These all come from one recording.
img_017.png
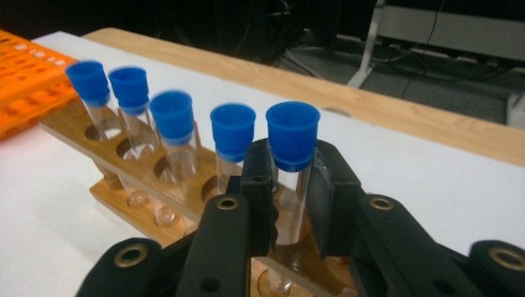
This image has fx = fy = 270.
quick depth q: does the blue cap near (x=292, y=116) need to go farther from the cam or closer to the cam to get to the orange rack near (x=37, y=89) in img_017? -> farther
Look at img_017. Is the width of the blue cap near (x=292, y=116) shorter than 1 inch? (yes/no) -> yes
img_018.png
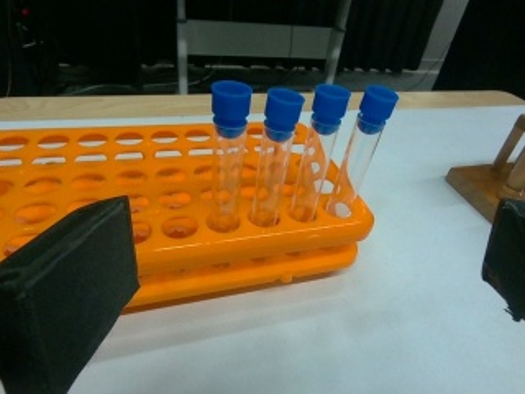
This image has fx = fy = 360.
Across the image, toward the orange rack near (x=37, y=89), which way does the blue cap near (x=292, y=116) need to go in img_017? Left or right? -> left
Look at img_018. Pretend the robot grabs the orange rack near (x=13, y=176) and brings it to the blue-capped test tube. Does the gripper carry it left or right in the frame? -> right
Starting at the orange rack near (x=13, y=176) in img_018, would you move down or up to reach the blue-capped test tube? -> up
